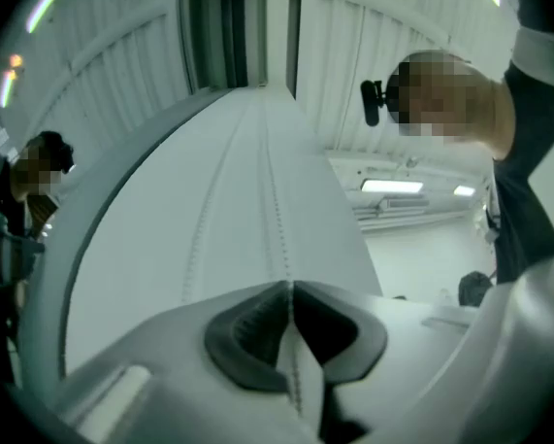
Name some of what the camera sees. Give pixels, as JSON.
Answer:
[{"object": "bead chain", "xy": [277, 221]}]

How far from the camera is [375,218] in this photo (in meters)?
2.421

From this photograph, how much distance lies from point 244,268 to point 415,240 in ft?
11.960

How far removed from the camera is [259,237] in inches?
5.66

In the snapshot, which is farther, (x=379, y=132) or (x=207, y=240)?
(x=379, y=132)

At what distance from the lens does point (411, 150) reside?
4.076 ft

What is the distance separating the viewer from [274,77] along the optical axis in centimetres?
74.6

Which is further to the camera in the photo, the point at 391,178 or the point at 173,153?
the point at 391,178

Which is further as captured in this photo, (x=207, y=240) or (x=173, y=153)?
(x=173, y=153)

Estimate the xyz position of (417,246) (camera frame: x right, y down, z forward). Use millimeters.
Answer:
(2861, 559, 2255)

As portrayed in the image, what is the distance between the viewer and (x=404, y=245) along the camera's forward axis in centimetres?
233.0

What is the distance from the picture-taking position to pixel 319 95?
1057 millimetres

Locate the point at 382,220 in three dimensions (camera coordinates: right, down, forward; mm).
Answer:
(1992, -9, 2380)

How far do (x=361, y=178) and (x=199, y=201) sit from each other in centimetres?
228.0

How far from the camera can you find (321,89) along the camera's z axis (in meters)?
1.008

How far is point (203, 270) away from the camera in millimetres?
130

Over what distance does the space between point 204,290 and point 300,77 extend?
1.526m

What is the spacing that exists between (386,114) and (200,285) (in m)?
2.050
